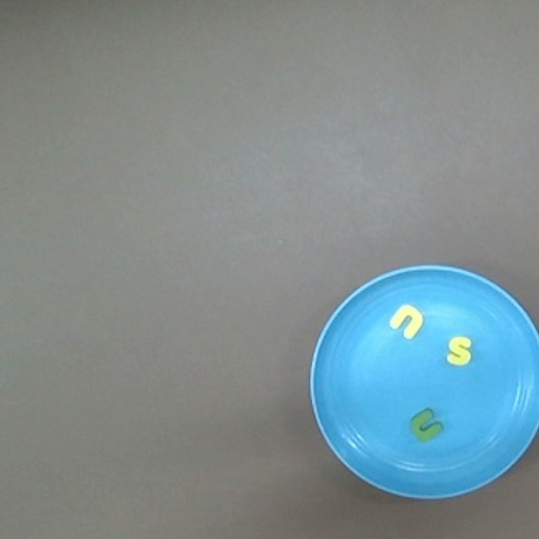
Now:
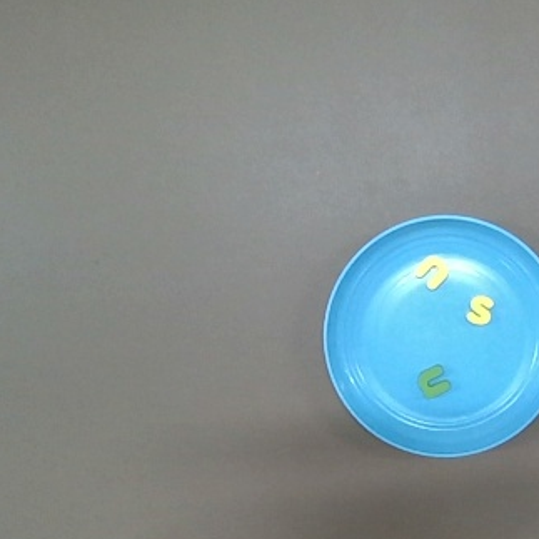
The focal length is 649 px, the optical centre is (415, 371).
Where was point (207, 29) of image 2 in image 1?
[150, 120]
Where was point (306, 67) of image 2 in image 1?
[252, 142]
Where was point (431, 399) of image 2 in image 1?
[426, 442]
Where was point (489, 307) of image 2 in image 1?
[468, 347]
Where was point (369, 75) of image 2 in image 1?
[315, 141]
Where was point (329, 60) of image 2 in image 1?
[274, 132]
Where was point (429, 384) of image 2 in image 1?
[422, 428]
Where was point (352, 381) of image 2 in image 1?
[347, 438]
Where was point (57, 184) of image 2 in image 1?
[29, 293]
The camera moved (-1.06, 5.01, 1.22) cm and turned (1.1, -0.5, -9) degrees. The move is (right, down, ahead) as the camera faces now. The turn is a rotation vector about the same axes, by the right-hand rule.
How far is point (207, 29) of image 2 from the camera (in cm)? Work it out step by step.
In image 1: (150, 120)
Lens distortion: small
Without the rotation = (150, 120) rotated by (-1.1, 0.5, 9) degrees = (200, 98)
Shift in y = 98 - 29 = 69 px
Pixels from centre = 98 - 371 = -273 px
Depth = (focal length · move down - pixels from centre · move ahead) / shift = (649 · 5.01 - (-273) · 1.22) / 69 = (3251.49 - (-333.06)) / 69 = 3584.55 / 69 = 52.0 cm
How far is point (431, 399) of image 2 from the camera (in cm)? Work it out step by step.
In image 1: (426, 442)
Lens distortion: small
Without the rotation = (426, 442) rotated by (-1.1, 0.5, 9) degrees = (419, 456)
Shift in y = 456 - 399 = 57 px
Pixels from centre = 456 - 371 = 85 px
Depth = (focal length · move down - pixels from centre · move ahead) / shift = (649 · 5.01 - 85 · 1.22) / 57 = (3251.49 - 103.7) / 57 = 3147.79 / 57 = 55.2 cm
